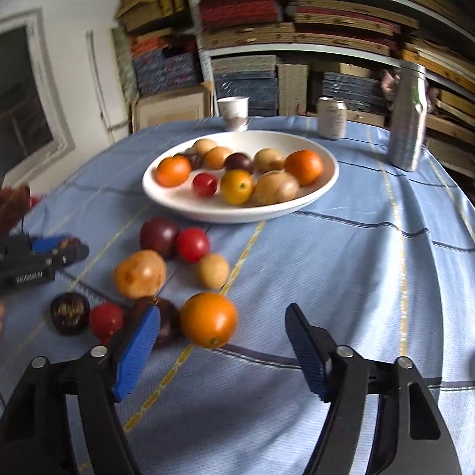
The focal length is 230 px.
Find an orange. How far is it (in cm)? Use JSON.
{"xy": [209, 320], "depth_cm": 12.8}
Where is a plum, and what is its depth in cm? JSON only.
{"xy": [159, 235], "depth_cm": 19.3}
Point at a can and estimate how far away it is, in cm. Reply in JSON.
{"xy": [331, 117], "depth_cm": 37.0}
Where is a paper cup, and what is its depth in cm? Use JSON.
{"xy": [234, 111], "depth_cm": 45.2}
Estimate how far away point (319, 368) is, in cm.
6.5
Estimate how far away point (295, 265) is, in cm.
18.9
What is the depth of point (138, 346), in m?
0.080
